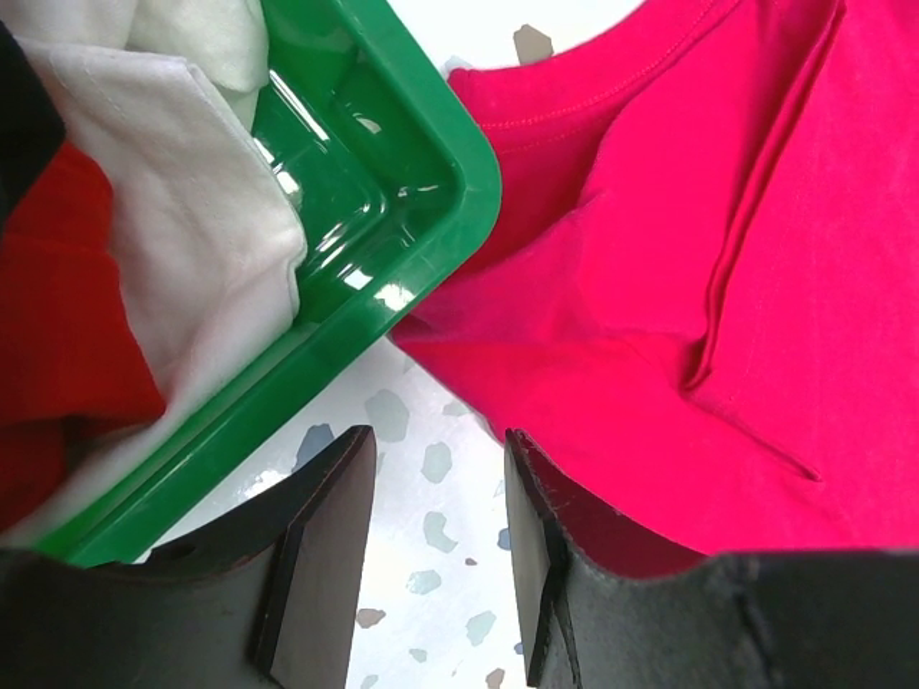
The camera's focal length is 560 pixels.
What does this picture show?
A gripper's two dark fingers point toward a speckled white surface, with a green plastic bin of folded-looking cloth on the left and a bright pinkish-red garment or cloth lying on the right.
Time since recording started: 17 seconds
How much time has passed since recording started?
17 seconds
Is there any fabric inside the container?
Yes, there is.
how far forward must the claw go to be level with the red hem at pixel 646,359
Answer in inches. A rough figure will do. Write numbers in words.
Three inches
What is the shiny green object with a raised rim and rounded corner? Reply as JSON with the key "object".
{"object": "plastic bin"}
